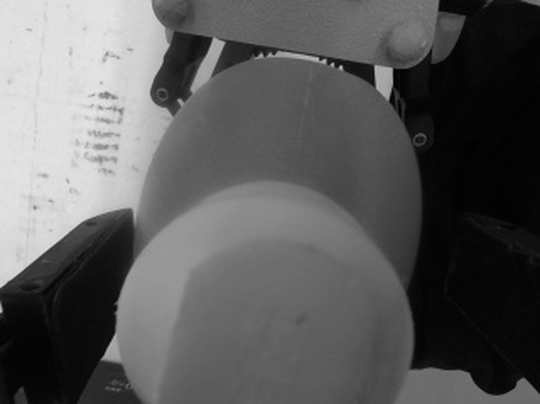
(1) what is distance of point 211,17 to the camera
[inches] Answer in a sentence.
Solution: The depth at point 211,17 is 3.2 inches.
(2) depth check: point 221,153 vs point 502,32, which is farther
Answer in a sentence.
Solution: Depth comparison of point 221,153 and point 502,32: the farther is point 502,32.
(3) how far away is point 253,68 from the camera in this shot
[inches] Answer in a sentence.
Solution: The image puts point 253,68 at a depth of 3.5 inches.
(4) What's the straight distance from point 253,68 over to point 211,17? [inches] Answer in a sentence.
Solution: A string stretched from point 253,68 to point 211,17 would measure 0.6 inches.
